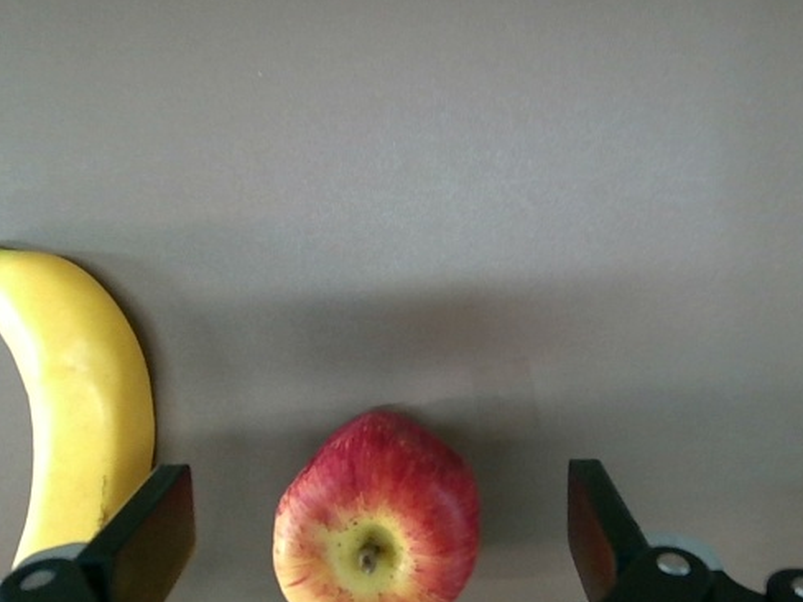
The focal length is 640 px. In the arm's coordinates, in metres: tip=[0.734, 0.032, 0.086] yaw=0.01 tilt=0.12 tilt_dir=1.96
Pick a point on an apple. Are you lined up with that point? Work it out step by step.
Apple: at (375, 541)
Where the gripper would land: (402, 420)
Gap right in the picture ≈ -0.008 m
Gap up in the picture ≈ -0.034 m
Picture right, in the arm's axes = (cos(yaw), sin(yaw)) = (cos(0.01), sin(0.01)) = (1.000, 0.010)
Picture up, in the arm's axes = (-sin(yaw), cos(yaw)) = (-0.010, 1.000)
Move = gap right × picture right + gap up × picture up = -0.008 × (1.000, 0.010) + (-0.034) × (-0.010, 1.000) = (-0.008, -0.034) m
Target = tip + move = (0.734, 0.032) + (-0.008, -0.034) = (0.726, -0.002) m
Distance to move = √((-0.008)² + (-0.034)²) = 0.035 m
Lined up (within 0.02 m)? 0.035 ≥ 0.02, so no
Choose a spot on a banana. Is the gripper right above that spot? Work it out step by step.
Banana: at (71, 393)
Where the gripper would land: (402, 420)
Gap right in the picture ≈ -0.119 m
Gap up in the picture ≈ 0.009 m
Picture right, in the arm's axes = (cos(yaw), sin(yaw)) = (cos(0.01), sin(0.01)) = (1.000, 0.010)
Picture up, in the arm's axes = (-sin(yaw), cos(yaw)) = (-0.010, 1.000)
Move = gap right × picture right + gap up × picture up = -0.119 × (1.000, 0.010) + 0.009 × (-0.010, 1.000) = (-0.119, 0.008) m
Target = tip + move = (0.734, 0.032) + (-0.119, 0.008) = (0.615, 0.040) m
Distance to move = √((-0.119)² + 0.008²) = 0.119 m
Lined up (within 0.02 m)? 0.119 ≥ 0.02, so no
